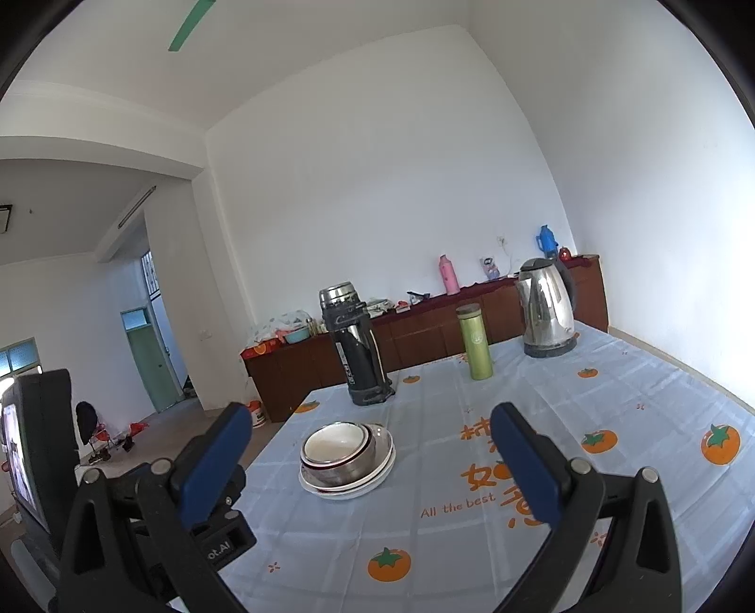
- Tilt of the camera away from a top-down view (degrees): 84°
